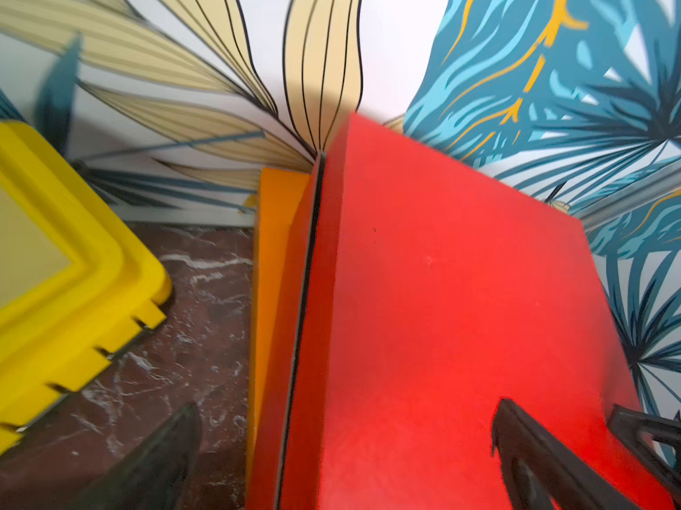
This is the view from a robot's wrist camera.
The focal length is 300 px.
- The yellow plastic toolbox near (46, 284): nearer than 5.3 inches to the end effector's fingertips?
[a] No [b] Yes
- a
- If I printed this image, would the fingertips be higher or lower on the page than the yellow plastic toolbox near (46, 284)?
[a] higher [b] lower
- b
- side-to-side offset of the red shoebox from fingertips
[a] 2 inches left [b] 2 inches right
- b
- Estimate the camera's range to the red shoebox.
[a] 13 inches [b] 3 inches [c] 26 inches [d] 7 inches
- d
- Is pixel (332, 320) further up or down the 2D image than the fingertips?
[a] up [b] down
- a
